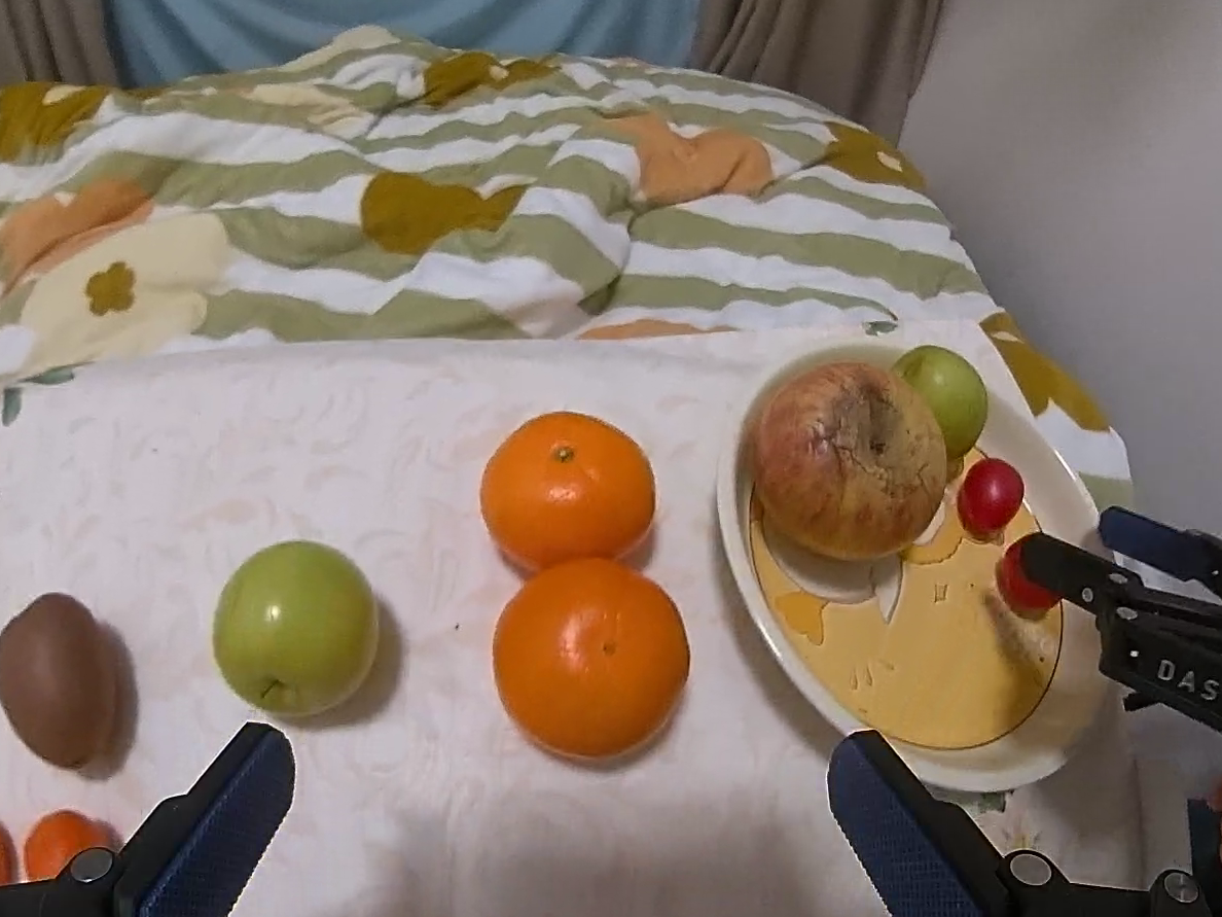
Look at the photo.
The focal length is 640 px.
Q: If your gaze crosses the photo side to side and lands on the orange at column 588, row 641 later than the kiwi at column 57, row 669, which edge is it heading toward, left or right?
A: right
Q: From the camera's spot, on which side of the orange at column 588, row 641 should I tell someone to look for the kiwi at column 57, row 669, left or right?
A: left
